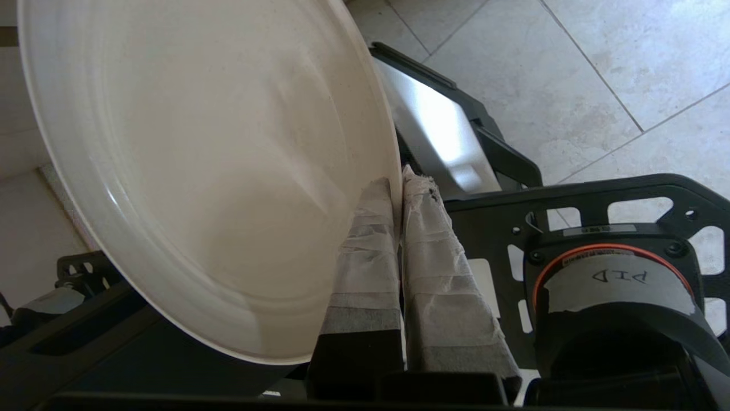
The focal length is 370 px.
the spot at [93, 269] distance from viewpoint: 21.3 inches.
